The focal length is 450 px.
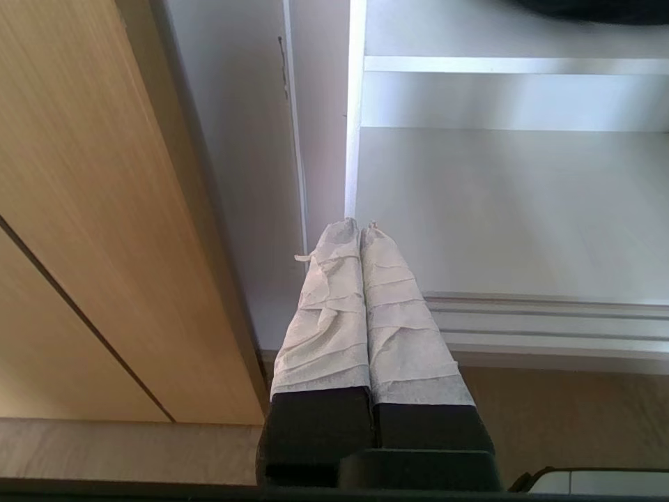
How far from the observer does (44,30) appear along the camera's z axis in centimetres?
22.3

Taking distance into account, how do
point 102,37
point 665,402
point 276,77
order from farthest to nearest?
point 665,402, point 276,77, point 102,37

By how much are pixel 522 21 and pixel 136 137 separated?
430 millimetres

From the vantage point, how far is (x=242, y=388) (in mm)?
584

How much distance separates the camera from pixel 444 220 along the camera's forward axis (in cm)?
88.9

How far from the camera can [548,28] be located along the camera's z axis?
491 millimetres

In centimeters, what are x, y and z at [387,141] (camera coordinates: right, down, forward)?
(11.0, -23.5, 100.0)

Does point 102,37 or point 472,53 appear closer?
point 102,37

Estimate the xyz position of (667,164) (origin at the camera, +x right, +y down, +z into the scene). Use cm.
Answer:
(68.5, -17.9, 97.7)

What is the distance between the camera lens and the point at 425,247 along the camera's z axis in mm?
852

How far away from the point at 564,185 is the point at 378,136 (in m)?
0.393

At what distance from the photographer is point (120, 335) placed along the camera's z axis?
476 mm

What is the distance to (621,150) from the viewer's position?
3.265 ft

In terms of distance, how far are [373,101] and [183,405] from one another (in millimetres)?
706

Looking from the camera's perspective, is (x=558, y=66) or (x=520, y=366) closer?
(x=558, y=66)

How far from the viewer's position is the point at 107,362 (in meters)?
0.526

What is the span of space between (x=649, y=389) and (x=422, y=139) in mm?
621

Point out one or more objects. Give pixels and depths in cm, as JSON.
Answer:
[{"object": "wooden panel", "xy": [3, 210], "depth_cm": 32.6}]
